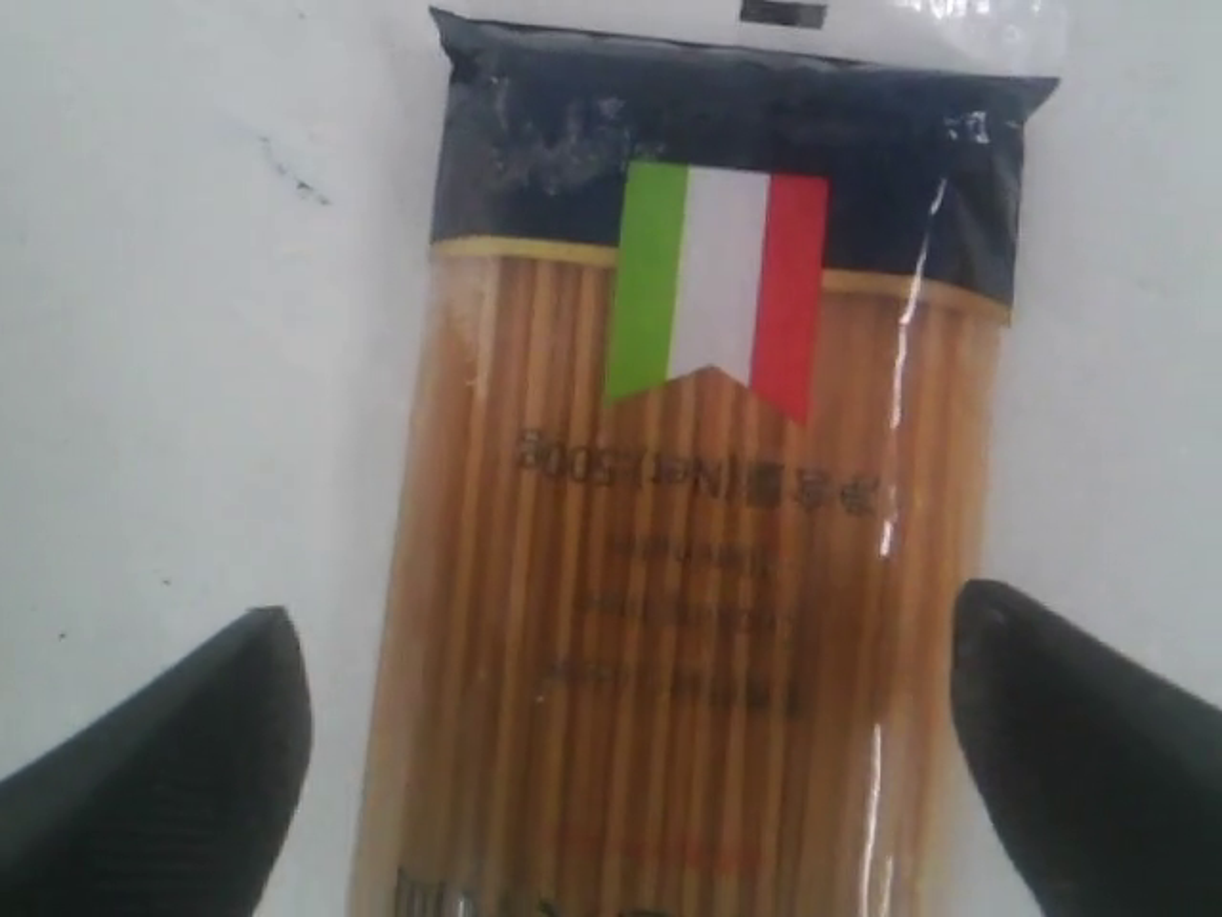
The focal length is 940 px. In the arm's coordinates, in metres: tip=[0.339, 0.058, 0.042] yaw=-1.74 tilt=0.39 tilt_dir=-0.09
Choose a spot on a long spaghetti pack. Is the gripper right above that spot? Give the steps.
Long spaghetti pack: pixel (707, 574)
Going straight down, the gripper lands at: (620, 664)
Error right in the picture ≈ 0.011 m
Error up in the picture ≈ 0.013 m
Picture right, in the arm's axes = (cos(yaw), sin(yaw)) = (cos(-1.74), sin(-1.74)) = (-0.168, -0.986)
Picture up, in the arm's axes = (-sin(yaw), cos(yaw)) = (0.986, -0.168)
Move = error right * picture right + error up * picture up = 0.011 * (-0.168, -0.986) + 0.013 * (0.986, -0.168) = (0.011, -0.013) m
New position = tip + move = (0.339, 0.058) + (0.011, -0.013) = (0.350, 0.045) m
Length of the move = sqrt(0.011^2 + (-0.013)^2) = 0.017 m
Lined up (within 0.02 m)? 0.017 < 0.02, so yes
